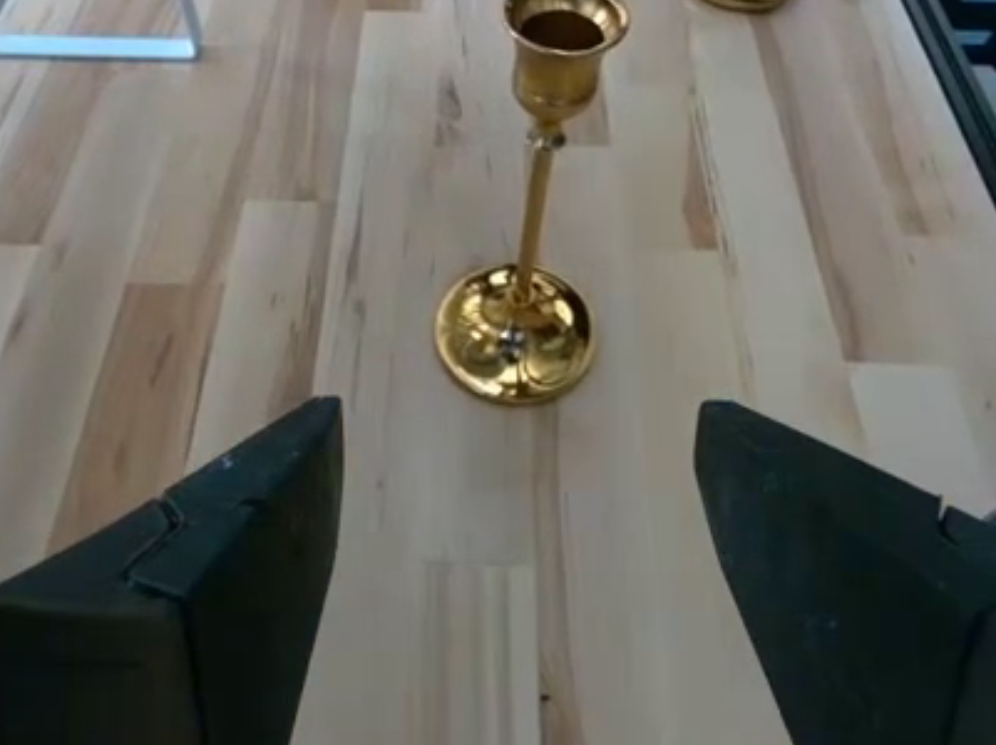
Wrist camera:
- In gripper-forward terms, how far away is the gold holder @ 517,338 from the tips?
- 207 millimeters
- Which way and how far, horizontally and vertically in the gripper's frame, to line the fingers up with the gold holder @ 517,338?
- 17 millimeters right, 67 millimeters down
